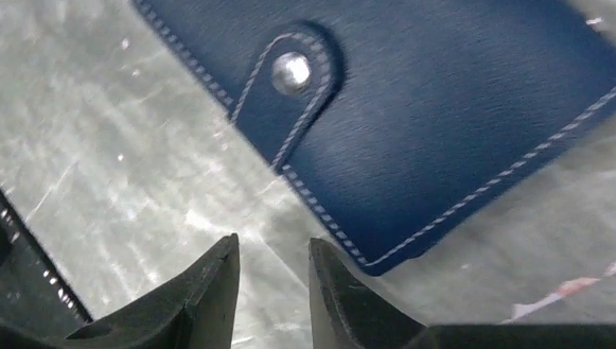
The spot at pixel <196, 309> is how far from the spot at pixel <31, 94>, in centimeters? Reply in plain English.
Looks like 16.2 centimetres.
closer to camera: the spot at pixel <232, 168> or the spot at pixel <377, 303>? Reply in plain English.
The spot at pixel <377, 303> is nearer.
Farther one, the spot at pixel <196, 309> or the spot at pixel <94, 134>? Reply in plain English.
Farther: the spot at pixel <94, 134>
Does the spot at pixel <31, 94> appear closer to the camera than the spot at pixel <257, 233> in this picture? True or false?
false
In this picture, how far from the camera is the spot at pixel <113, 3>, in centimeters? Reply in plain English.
Looks like 16.4 centimetres.
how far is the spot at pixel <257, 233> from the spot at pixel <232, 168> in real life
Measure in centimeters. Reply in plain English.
~2.5 centimetres
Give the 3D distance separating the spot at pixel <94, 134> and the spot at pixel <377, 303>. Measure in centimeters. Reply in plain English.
14.5 centimetres
